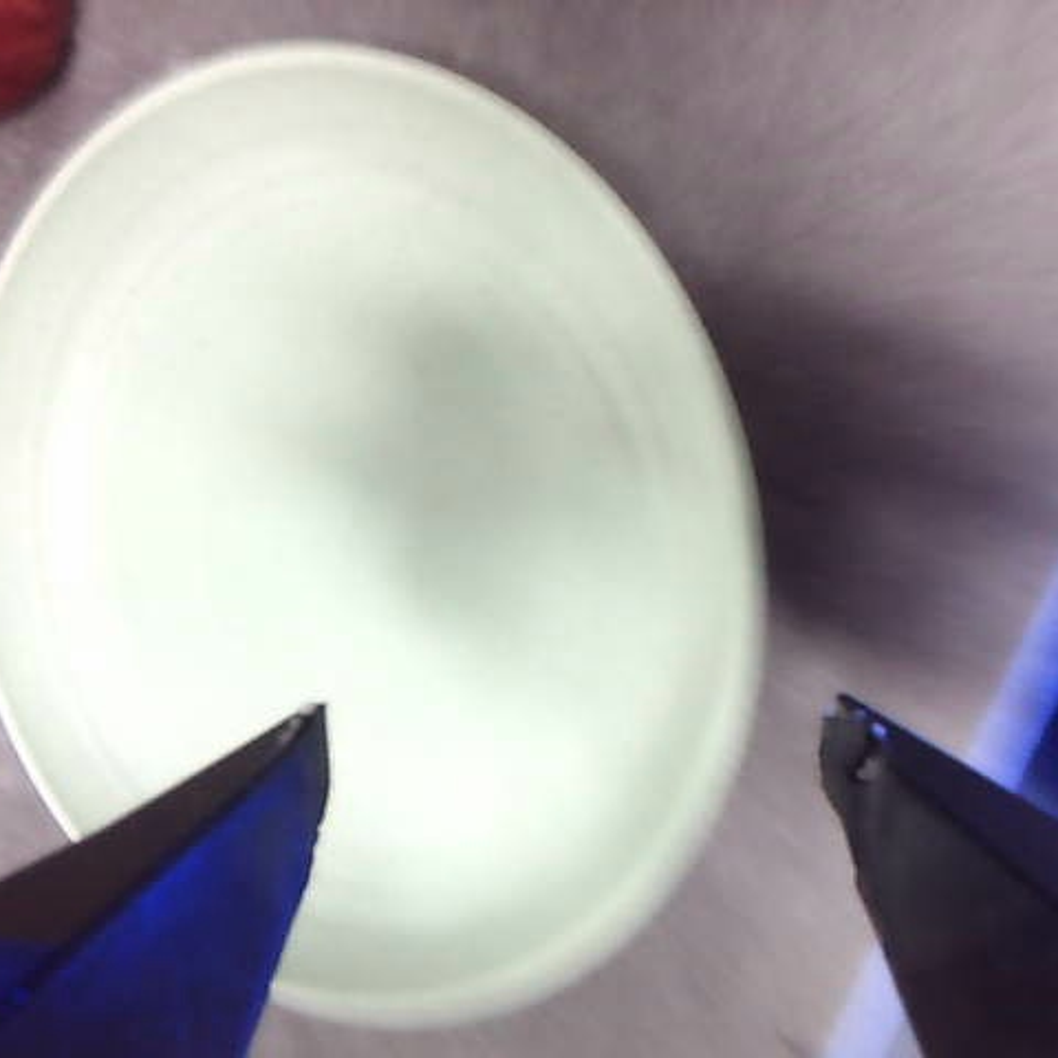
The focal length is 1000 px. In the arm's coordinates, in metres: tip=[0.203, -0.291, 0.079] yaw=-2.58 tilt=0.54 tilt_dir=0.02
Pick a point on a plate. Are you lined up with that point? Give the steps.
Plate: pixel (347, 417)
Going straight down, the gripper lands at: (707, 659)
Error right in the image: about -0.082 m
Error up in the image: about 0.043 m
Image right, in the arm's axes = (cos(yaw), sin(yaw)) = (cos(-2.58), sin(-2.58)) = (-0.846, -0.533)
Image up, in the arm's axes = (-sin(yaw), cos(yaw)) = (0.533, -0.846)
Move = error right * image right + error up * image up = -0.082 * (-0.846, -0.533) + 0.043 * (0.533, -0.846) = (0.092, 0.007) m
New position = tip + move = (0.203, -0.291) + (0.092, 0.007) = (0.295, -0.284) m
Distance to move = sqrt(0.092^2 + 0.007^2) = 0.092 m
Lined up (within 0.02 m)? 0.092 >= 0.02, so no
